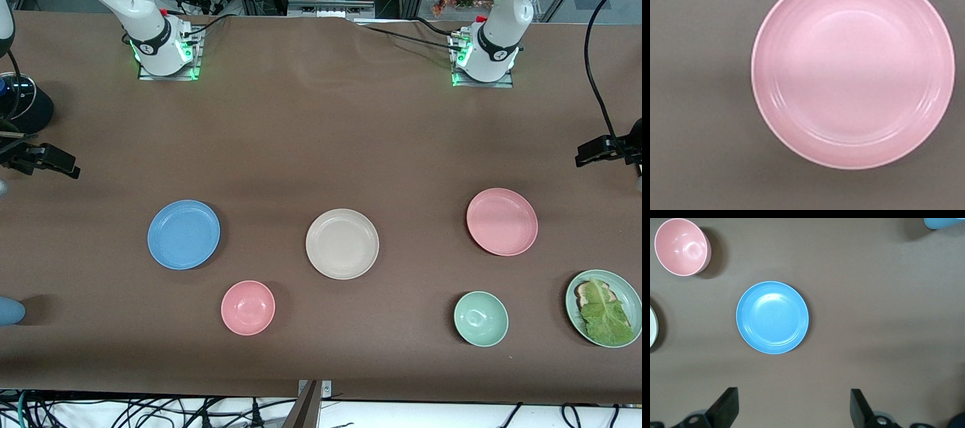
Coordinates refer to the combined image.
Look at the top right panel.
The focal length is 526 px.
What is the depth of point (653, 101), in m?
0.546
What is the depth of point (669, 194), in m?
0.574
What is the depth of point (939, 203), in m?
0.573
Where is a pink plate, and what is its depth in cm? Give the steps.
Pixel: (854, 68)
Endpoints: (752, 69), (954, 69)
Span in the image = 954 - 752 = 202 px
Actual span: about 19.9 cm
Depth = focal length * actual span / span in the image = 526 * 19.9 / 202 = 51.8 cm
